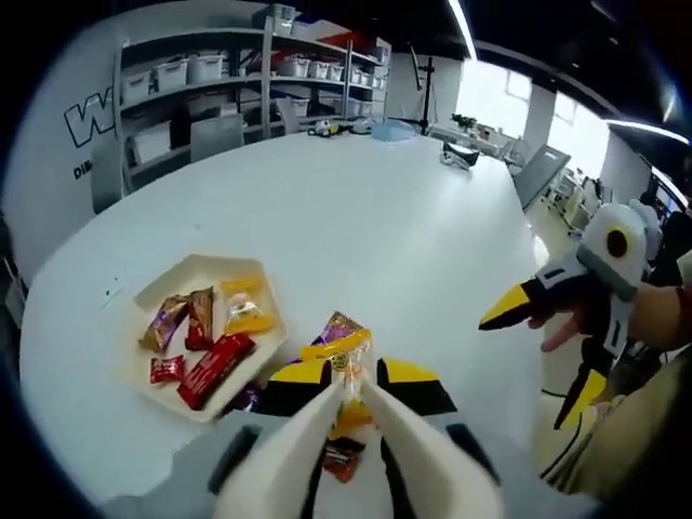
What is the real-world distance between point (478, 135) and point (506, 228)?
290.7 cm

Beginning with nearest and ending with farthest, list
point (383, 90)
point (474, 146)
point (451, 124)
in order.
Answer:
point (474, 146) → point (451, 124) → point (383, 90)

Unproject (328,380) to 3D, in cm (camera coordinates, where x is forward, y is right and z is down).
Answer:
(8.8, -1.0, 5.2)

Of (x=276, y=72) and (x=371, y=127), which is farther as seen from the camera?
(x=276, y=72)

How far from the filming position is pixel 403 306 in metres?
0.262

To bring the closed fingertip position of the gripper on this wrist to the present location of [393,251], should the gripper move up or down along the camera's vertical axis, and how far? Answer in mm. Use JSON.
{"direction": "up", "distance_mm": 63}

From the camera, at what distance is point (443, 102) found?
3.627 metres

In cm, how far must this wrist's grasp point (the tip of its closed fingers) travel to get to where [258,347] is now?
12.3

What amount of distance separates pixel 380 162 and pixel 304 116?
7.910 ft

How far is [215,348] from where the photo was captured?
178 millimetres

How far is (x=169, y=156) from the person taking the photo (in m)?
1.251

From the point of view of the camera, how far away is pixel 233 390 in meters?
0.156

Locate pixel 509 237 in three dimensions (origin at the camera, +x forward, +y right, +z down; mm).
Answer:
(415, 353, -49)

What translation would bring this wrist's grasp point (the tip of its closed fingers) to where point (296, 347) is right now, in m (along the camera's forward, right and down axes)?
(0.088, -0.051, 0.038)

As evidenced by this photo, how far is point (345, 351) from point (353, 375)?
19 mm

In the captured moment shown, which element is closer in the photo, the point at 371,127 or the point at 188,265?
the point at 188,265

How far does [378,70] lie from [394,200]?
4275mm

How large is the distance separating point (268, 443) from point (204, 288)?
268 millimetres

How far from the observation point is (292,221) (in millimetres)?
391

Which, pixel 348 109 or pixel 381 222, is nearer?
pixel 381 222

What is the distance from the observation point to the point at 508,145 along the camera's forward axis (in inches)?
97.38

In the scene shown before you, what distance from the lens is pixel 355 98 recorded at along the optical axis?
3074 mm

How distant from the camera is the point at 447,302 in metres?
0.270

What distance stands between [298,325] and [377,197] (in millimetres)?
351

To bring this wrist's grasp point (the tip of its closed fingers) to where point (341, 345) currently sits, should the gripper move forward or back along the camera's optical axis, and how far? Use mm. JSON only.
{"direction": "forward", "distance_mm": 26}

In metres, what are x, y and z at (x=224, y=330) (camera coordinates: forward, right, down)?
(0.199, -0.129, 0.072)

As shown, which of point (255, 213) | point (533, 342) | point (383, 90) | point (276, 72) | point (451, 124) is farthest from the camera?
point (383, 90)
